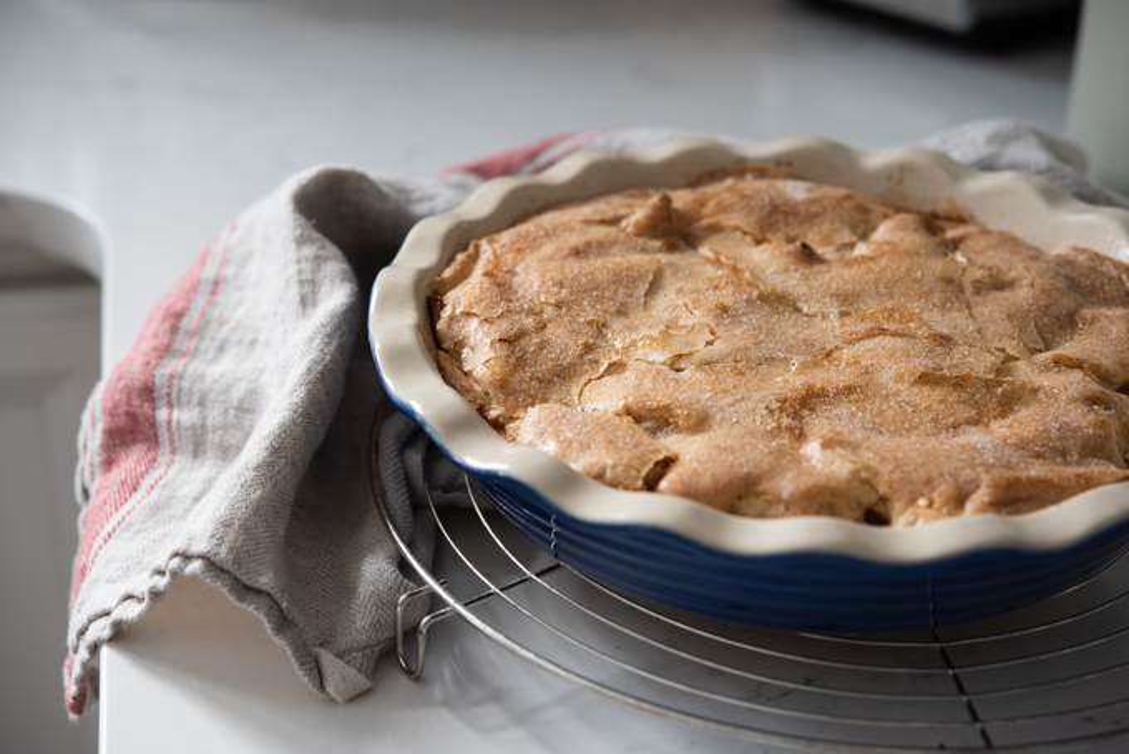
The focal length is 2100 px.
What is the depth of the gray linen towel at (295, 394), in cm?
59.8
